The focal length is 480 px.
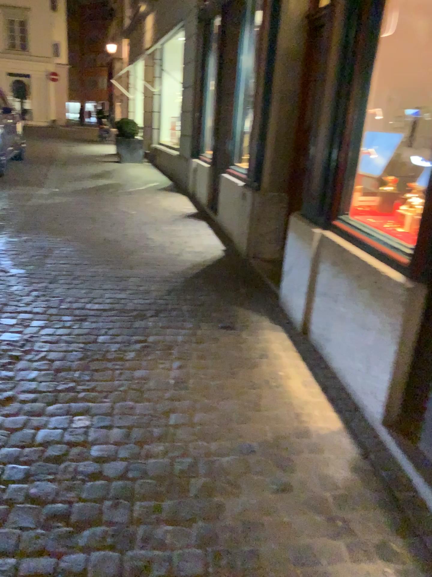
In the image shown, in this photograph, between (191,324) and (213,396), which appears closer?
(213,396)

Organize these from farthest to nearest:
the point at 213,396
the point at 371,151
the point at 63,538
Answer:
1. the point at 371,151
2. the point at 213,396
3. the point at 63,538

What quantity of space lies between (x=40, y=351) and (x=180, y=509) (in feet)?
4.72

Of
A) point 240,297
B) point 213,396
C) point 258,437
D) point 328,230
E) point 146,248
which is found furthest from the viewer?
point 146,248

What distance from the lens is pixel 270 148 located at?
4480mm

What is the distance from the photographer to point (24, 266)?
413cm

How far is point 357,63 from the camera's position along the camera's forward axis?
2705 millimetres

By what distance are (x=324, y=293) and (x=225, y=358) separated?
2.48ft

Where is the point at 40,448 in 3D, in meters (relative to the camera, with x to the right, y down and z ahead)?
(-0.73, 0.70, 2.00)

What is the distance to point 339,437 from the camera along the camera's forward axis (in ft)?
7.18

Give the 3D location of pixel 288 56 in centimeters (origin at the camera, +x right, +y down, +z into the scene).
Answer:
(64, -199, 420)

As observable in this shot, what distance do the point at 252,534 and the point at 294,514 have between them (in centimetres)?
19

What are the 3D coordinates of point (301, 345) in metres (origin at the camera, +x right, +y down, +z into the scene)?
(0.56, 0.41, 3.12)

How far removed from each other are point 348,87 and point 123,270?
2387 millimetres

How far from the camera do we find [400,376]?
6.97 ft

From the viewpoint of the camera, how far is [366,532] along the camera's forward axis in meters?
1.70

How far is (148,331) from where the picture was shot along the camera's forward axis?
124 inches

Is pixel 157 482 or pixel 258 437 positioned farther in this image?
pixel 258 437

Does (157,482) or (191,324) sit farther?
(191,324)

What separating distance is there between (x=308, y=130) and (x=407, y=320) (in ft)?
9.09

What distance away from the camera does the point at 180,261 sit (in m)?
4.55

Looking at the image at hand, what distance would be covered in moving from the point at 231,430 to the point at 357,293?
99cm

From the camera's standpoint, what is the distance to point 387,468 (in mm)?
1996
